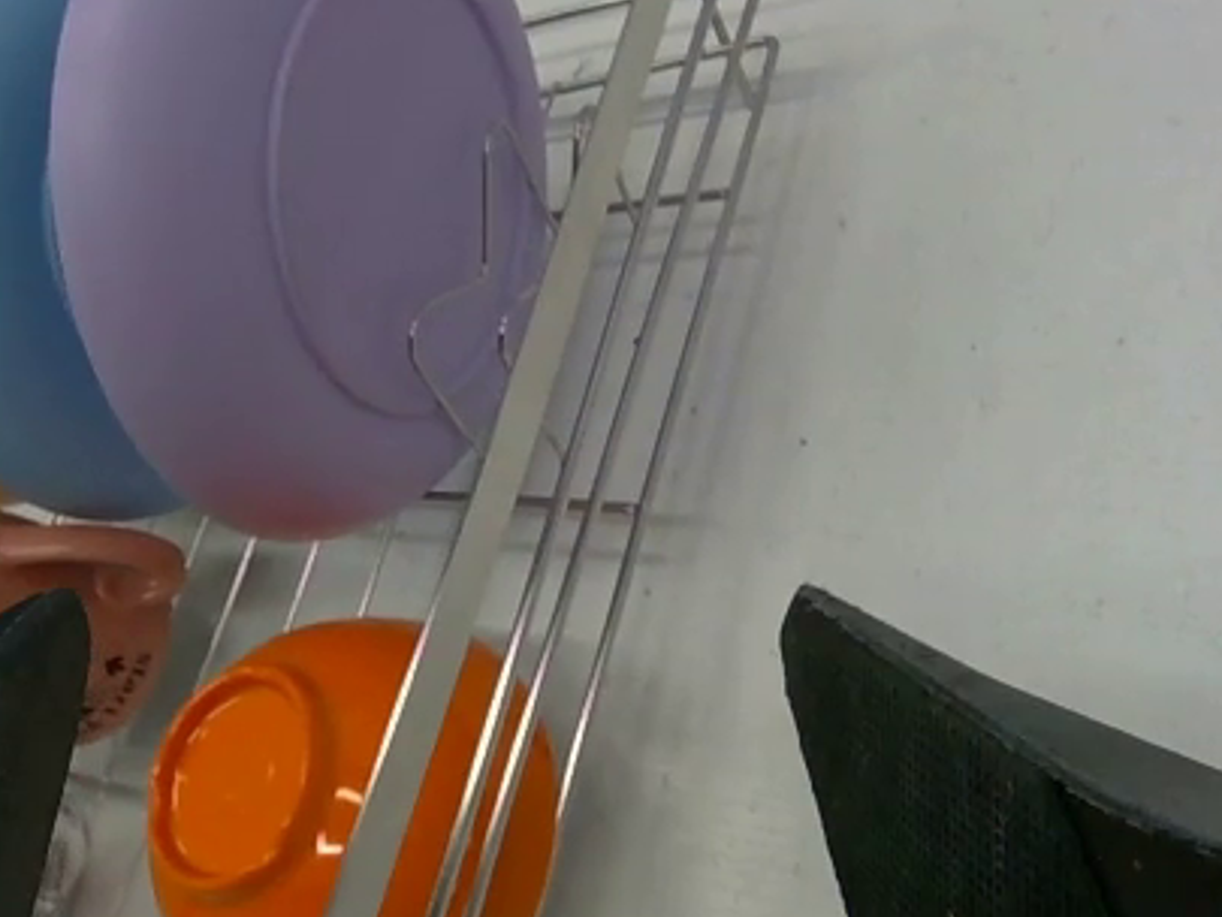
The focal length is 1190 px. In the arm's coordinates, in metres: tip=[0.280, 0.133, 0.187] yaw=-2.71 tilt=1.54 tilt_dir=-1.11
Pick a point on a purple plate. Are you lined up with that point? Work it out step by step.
Purple plate: at (297, 64)
Where the gripper would land, going straight down: (890, 907)
Gap right in the image ~ -0.045 m
Gap up in the image ~ 0.154 m
Image right, in the arm's axes = (cos(yaw), sin(yaw)) = (cos(-2.71), sin(-2.71)) = (-0.908, -0.418)
Image up, in the arm's axes = (-sin(yaw), cos(yaw)) = (0.418, -0.908)
Move = gap right * image right + gap up * image up = -0.045 * (-0.908, -0.418) + 0.154 * (0.418, -0.908) = (0.105, -0.121) m
Target = tip + move = (0.280, 0.133) + (0.105, -0.121) = (0.385, 0.012) m
Distance to move = sqrt(0.105**2 + (-0.121)**2) = 0.160 m
Lined up (within 0.02 m)? 0.160 >= 0.02, so no
